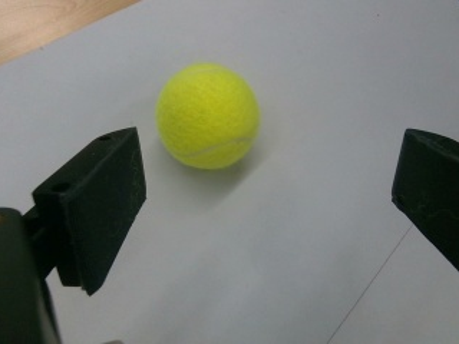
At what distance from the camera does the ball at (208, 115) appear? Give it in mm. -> 172 mm
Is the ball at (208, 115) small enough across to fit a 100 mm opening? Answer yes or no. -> yes
